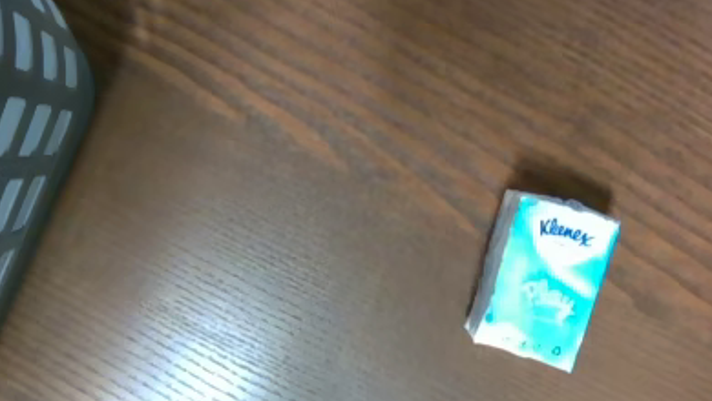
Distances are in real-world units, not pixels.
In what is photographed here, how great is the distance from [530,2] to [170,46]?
0.18 metres

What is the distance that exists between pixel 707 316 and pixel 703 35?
0.14 m

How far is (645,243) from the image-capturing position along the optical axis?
12.01 inches

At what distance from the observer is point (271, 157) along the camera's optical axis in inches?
11.94

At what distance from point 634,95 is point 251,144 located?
0.19 m

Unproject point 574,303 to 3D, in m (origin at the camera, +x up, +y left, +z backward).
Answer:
(-0.048, -0.101, -0.277)

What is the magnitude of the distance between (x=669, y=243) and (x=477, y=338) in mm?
115

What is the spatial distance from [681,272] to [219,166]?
242 mm

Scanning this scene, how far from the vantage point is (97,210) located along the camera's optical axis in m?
0.30

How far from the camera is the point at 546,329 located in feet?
0.90

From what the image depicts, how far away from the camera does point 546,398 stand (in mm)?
308

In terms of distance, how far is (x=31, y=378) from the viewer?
307 millimetres

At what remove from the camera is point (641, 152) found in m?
0.30

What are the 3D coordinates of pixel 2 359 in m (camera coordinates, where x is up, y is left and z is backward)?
(-0.086, 0.191, -0.307)

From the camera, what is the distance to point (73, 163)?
0.30m

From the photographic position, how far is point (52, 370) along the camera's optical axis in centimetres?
30.7

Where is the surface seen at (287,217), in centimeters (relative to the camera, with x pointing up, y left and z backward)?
(-0.9, 3.6, -30.5)

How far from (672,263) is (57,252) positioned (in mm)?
319
